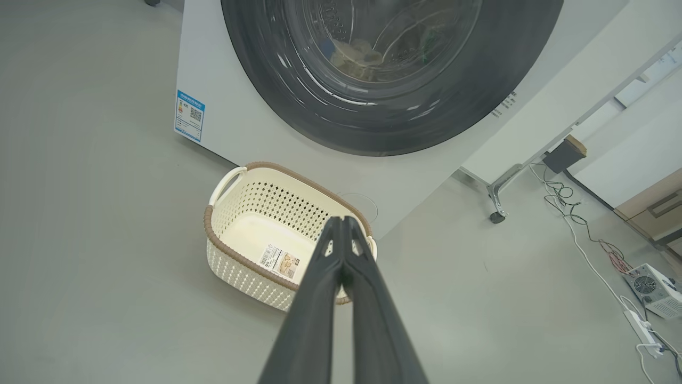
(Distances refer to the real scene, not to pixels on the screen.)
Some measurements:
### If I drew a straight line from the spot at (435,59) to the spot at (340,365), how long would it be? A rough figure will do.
roughly 21 in

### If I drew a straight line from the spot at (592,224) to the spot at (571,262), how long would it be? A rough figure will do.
roughly 47 in

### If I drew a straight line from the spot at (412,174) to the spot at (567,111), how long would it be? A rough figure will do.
roughly 37 in

